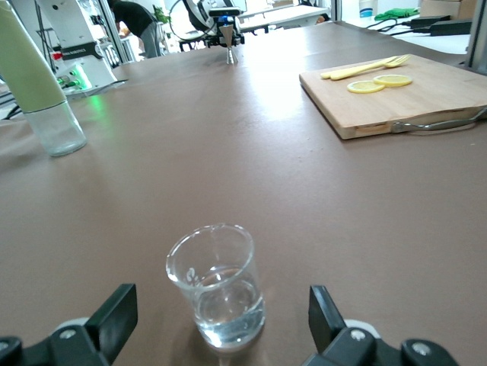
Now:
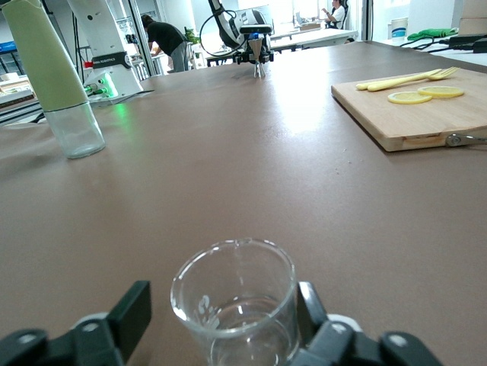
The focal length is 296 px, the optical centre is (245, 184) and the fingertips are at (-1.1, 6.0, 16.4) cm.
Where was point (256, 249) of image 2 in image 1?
[227, 231]
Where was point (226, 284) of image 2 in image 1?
[206, 259]
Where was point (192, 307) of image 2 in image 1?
[182, 276]
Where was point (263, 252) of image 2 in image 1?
[232, 233]
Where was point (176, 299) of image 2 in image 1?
[170, 268]
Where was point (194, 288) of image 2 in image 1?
[182, 263]
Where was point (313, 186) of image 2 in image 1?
[279, 174]
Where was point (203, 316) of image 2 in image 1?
[191, 282]
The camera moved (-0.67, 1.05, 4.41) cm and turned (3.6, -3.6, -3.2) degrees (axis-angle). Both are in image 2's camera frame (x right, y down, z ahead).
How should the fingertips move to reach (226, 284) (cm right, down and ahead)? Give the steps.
Match in image 1: (206, 259)
Lens distortion: small
Corrected for the turn = (206, 259) rotated by (-3.6, 3.6, 3.2) degrees = (220, 277)
Shift in y = 277 - 284 = -7 px, too small to triangulate
Estimated depth ~ 17.5 cm
Right of the camera = (x - centre x) * depth / focal length = (226 - 245) * 17.5 / 296 = -1.1 cm
Down from the camera = (y - centre y) * depth / focal length = (284 - 184) * 17.5 / 296 = 5.9 cm
From the fingertips = (right, down, depth) - fingertips = (-1.1, 5.9, 17.5) - (-1.1, 6.0, 16.4) = (0.0, -0.1, 1.1) cm
Between the fingers? maybe
